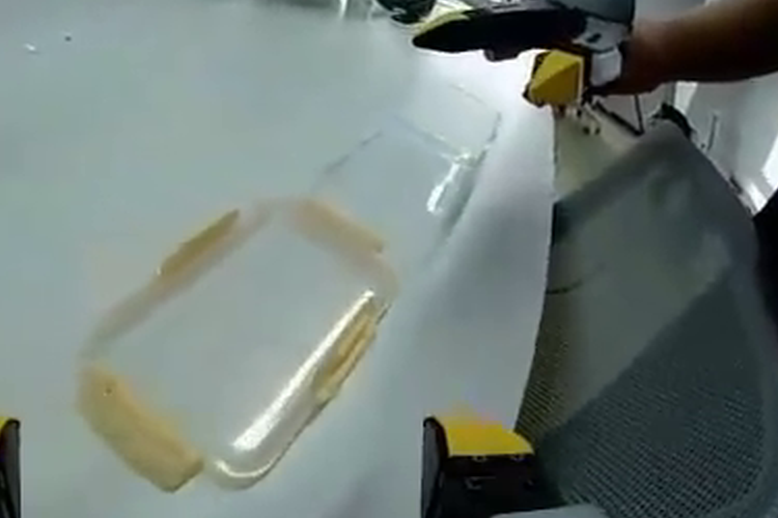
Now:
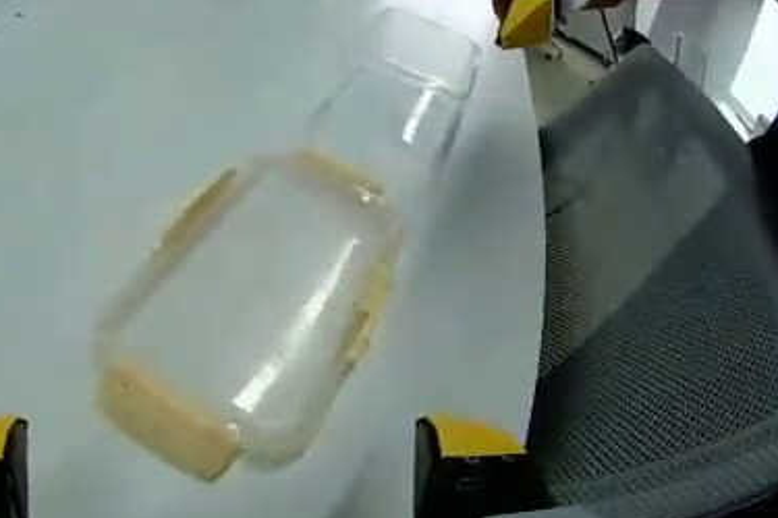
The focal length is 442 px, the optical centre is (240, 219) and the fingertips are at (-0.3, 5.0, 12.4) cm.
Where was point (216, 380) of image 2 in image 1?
[195, 402]
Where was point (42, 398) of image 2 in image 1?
[30, 398]
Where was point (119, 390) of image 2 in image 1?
[103, 395]
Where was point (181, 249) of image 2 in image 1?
[179, 280]
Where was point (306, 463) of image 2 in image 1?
[266, 487]
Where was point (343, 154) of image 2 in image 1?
[349, 209]
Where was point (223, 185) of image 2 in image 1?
[226, 225]
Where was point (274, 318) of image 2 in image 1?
[260, 354]
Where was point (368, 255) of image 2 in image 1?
[358, 307]
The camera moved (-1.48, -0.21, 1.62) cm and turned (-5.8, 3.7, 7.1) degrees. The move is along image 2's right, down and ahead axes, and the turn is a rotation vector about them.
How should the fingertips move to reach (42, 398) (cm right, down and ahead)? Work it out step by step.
Same point in image 1: (30, 398)
Lens distortion: too large to triangulate
Depth by eye ≈ 16.6 cm
Right of the camera ≈ -8.5 cm
Down from the camera ≈ 7.8 cm
From the fingertips = (right, down, depth) − fingertips = (-8.5, 7.8, 16.6) − (-0.3, 5.0, 12.4) = (-8.2, 2.8, 4.2) cm
Would closing now pinch that exact spot? no
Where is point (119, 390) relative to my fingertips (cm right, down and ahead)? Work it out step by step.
Same point in image 1: (103, 395)
Lens distortion: too large to triangulate
Depth by eye ≈ 17.4 cm
Right of the camera ≈ -5.2 cm
Down from the camera ≈ 7.3 cm
From the fingertips = (right, down, depth) − fingertips = (-5.2, 7.3, 17.4) − (-0.3, 5.0, 12.4) = (-4.9, 2.3, 5.0) cm
Would closing now pinch that exact spot? no
